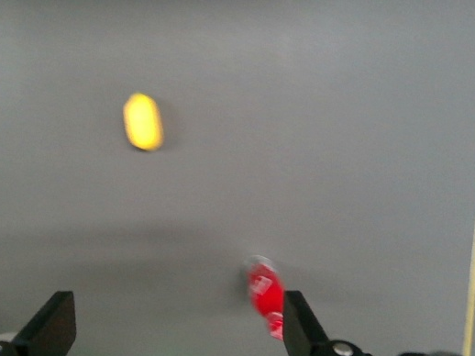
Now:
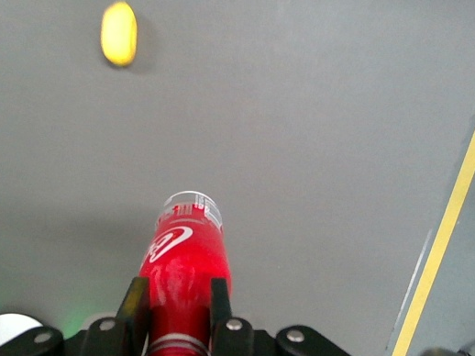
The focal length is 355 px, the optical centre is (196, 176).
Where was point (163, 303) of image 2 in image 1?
moved
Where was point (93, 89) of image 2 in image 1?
[129, 175]
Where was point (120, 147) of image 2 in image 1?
[167, 221]
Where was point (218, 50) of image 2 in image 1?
[236, 110]
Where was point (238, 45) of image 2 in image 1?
[253, 100]
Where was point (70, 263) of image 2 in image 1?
[147, 338]
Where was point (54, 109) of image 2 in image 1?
[98, 203]
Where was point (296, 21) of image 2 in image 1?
[301, 64]
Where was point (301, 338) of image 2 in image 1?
on the gripper
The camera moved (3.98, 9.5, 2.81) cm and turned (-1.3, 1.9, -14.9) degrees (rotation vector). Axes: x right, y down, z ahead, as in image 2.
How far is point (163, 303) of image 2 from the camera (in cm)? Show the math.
In image 1: it moved, so can't triangulate
Depth by eye ~ 14.1 cm
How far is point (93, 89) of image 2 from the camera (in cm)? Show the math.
In image 1: (129, 175)
Lens distortion: small
With the camera's turn undone = (129, 175) rotated by (1.3, -1.9, 14.9) degrees = (120, 148)
Parallax in y = 148 - 89 = 59 px
Pixels from centre = 148 - 176 = -28 px
Depth = (focal length * move down - pixels from centre * move ahead) / parallax = (355 * 9.5 - (-28) * 2.81) / 59 = (3372.5 - (-78.68)) / 59 = 3451.18 / 59 = 58.5 cm
